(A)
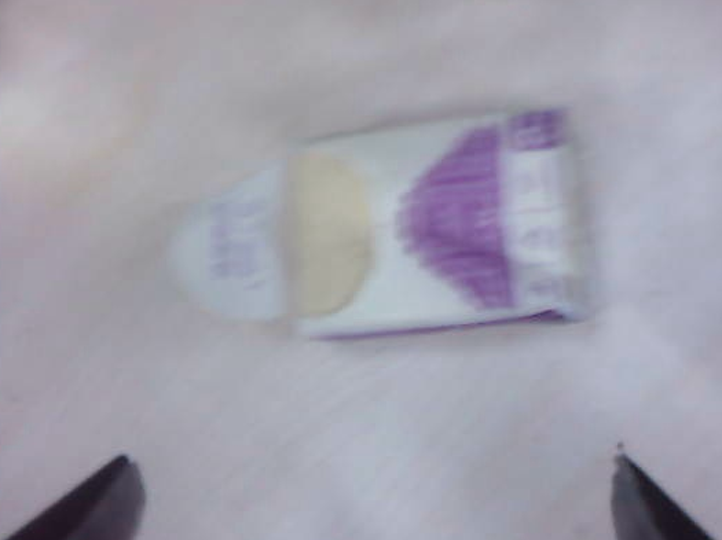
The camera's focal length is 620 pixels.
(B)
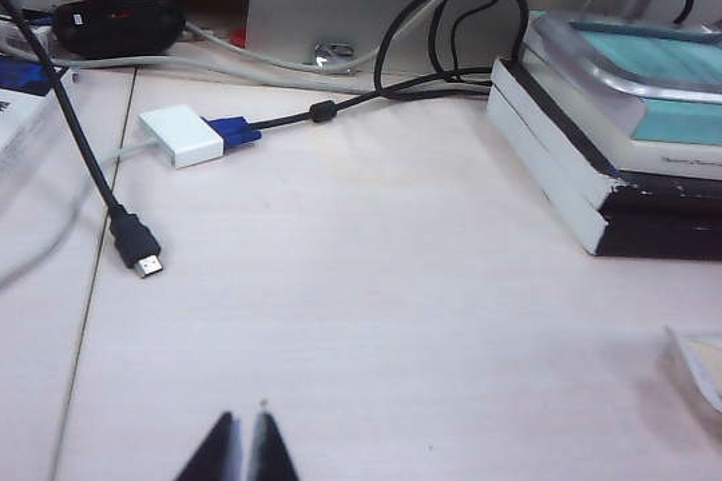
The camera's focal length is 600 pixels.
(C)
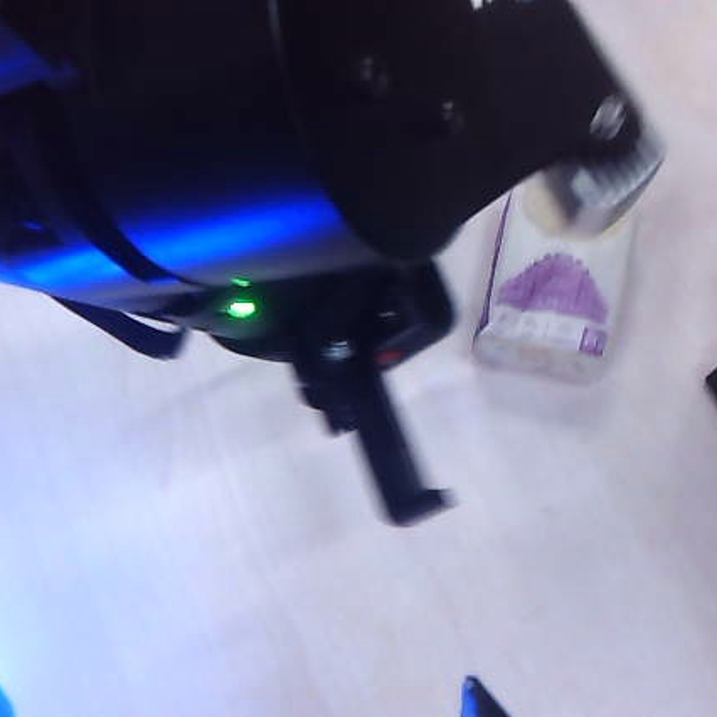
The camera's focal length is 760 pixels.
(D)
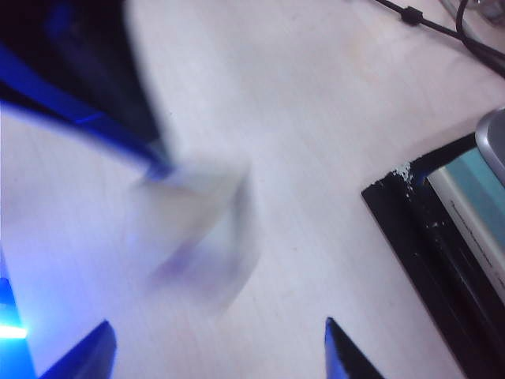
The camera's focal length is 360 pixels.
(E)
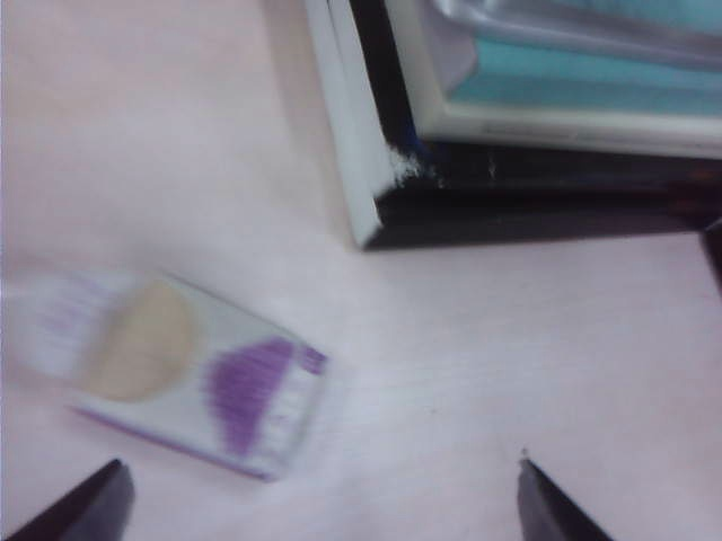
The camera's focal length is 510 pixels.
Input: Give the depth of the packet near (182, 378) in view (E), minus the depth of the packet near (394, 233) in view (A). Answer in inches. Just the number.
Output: 1.2
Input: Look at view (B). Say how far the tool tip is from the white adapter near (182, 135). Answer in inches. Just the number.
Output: 14.2
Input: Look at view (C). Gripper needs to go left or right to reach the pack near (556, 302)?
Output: right
